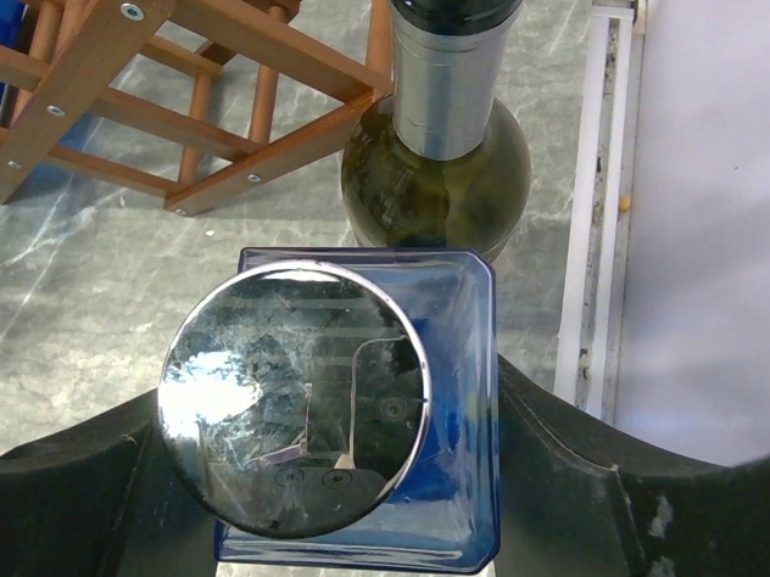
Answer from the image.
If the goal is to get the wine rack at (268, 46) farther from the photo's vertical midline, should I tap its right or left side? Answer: Right
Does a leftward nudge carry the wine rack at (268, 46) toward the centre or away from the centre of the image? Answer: Away from the centre
